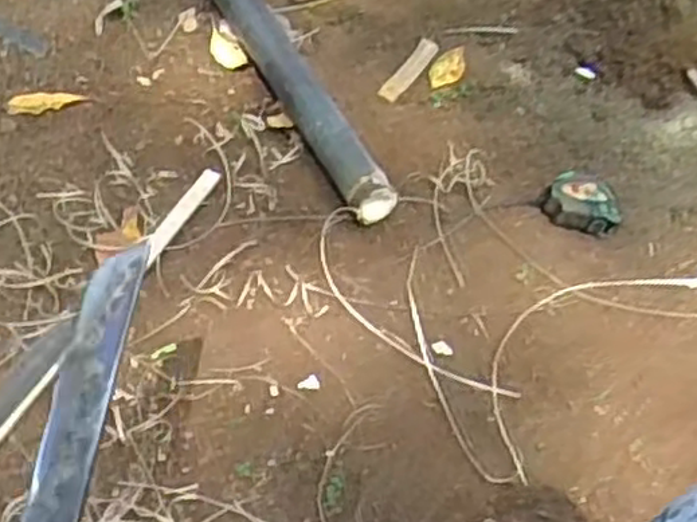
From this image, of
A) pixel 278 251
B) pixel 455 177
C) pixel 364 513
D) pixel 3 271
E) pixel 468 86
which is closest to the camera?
pixel 364 513

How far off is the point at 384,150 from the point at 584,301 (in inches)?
12.44

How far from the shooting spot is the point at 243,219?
110.1cm

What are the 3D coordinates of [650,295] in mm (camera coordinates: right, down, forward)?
(343, 41, 1101)

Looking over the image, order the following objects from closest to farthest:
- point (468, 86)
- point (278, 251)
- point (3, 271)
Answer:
point (3, 271), point (278, 251), point (468, 86)

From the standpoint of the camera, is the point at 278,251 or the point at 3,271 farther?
the point at 278,251

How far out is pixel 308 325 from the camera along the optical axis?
1.003m

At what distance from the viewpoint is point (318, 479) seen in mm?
891

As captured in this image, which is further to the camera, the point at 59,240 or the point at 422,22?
the point at 422,22

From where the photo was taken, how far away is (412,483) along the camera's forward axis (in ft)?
2.944

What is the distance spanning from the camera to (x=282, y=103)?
1211 mm

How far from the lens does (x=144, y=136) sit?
1.167m

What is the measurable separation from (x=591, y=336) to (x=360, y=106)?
1.469 ft

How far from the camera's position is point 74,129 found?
1.147 metres

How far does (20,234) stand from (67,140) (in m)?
0.175

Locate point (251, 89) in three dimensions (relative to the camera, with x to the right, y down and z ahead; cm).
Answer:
(-13.4, -23.7, 126.4)

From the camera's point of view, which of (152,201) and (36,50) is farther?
(36,50)

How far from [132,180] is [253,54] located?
0.930ft

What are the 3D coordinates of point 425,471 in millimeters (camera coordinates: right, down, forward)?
(74, 206, 906)

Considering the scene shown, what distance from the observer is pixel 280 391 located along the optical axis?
95.1cm

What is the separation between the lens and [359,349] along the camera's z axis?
3.277ft

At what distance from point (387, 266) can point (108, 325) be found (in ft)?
1.807

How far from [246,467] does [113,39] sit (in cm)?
70.9
